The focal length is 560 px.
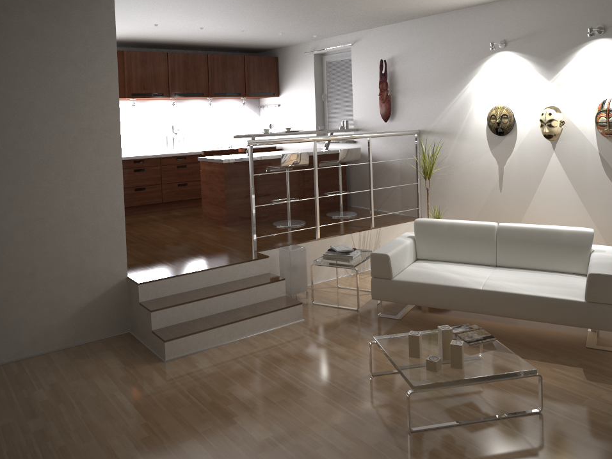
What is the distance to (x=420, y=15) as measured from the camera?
5.99 m

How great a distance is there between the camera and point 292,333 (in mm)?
4609

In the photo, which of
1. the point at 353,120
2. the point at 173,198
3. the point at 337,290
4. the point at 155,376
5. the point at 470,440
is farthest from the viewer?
the point at 173,198

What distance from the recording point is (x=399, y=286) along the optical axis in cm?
459

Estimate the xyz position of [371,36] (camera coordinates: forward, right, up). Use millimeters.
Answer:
(6875, 840, 2454)

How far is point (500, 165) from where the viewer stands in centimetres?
570

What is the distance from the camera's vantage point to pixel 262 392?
3.70 metres

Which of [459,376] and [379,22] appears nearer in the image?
[459,376]

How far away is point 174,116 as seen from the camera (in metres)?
8.44

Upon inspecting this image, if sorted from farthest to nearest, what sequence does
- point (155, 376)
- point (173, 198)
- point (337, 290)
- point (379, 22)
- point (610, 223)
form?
point (173, 198) → point (379, 22) → point (337, 290) → point (610, 223) → point (155, 376)

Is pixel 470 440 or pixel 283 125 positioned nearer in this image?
pixel 470 440

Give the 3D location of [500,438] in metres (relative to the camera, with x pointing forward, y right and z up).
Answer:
(3.11, 1.01, -1.07)

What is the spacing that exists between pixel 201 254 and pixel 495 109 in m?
3.25

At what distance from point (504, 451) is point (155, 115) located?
6.78m

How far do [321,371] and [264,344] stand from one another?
64 centimetres

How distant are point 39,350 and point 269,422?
208 cm

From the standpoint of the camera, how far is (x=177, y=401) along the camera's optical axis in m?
3.63

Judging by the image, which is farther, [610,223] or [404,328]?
[610,223]

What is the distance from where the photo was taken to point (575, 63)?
4.86 metres

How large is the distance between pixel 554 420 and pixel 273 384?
1.65 meters

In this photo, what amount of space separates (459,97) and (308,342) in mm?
3187

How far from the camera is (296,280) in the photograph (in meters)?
5.33

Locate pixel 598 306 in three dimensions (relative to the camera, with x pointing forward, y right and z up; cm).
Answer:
(391, 197, -51)
